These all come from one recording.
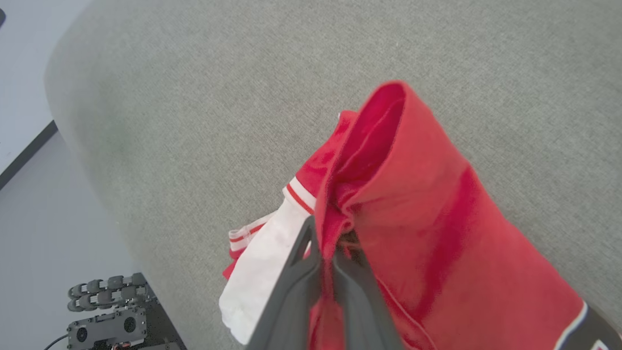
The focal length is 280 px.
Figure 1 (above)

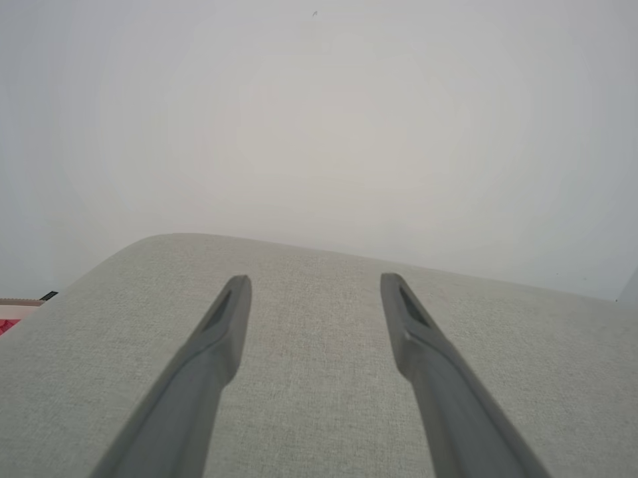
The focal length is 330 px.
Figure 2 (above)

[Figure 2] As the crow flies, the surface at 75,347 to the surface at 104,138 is 37.1 centimeters.
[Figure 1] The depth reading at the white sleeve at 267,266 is 18.6 centimeters.
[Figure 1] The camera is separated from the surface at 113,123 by 28.9 centimeters.
